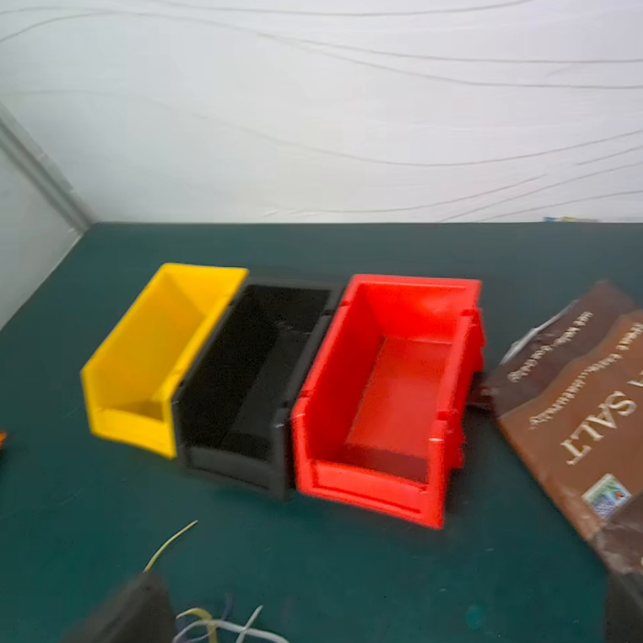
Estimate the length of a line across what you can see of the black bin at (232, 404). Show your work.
True size ~ 18.7 cm
Opposite edges: (224, 479), (274, 279)
Apparent size = sqrt((274 - 224)**2 + (479 - 279)**2) = 206 px
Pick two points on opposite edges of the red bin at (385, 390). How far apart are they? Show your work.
True size ~ 19.0 cm
Opposite edges: (359, 506), (421, 278)
Apparent size = sqrt((421 - 359)**2 + (506 - 278)**2) = 236 px
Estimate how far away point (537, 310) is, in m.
0.465
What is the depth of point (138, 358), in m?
0.500
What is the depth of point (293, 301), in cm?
47.7
